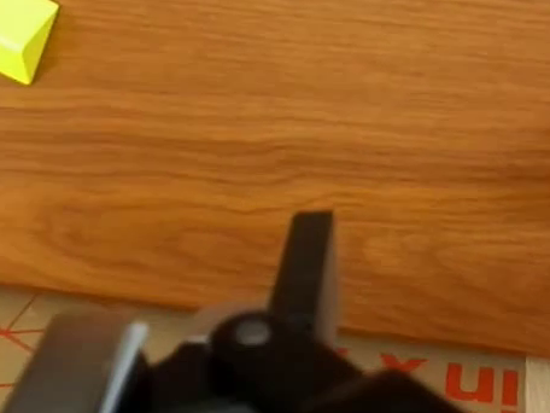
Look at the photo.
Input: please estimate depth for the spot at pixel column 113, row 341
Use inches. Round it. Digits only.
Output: 4
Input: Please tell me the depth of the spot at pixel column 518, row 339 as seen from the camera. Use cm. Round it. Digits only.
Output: 40
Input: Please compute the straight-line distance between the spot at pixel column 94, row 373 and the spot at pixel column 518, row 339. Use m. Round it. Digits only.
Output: 0.32
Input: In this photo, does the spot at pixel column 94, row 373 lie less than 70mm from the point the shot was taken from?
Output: No
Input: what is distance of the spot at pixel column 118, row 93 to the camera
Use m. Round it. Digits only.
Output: 0.42
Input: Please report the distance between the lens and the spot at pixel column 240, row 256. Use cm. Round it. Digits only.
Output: 42
